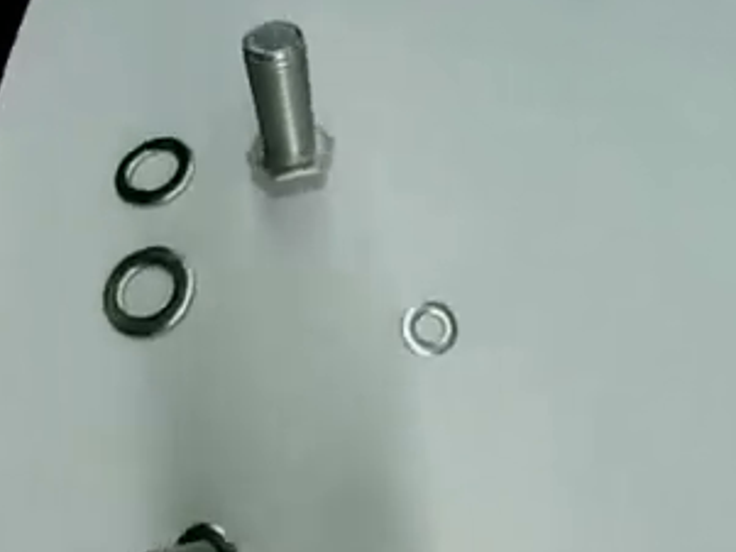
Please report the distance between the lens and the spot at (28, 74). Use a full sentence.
The camera sees the spot at (28, 74) at a depth of 24.4 cm.
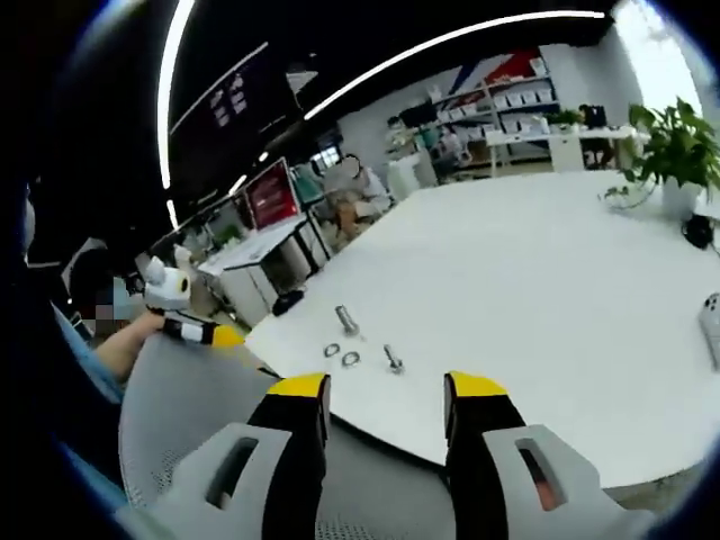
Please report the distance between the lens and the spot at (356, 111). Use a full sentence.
The camera sees the spot at (356, 111) at a depth of 453.1 cm.
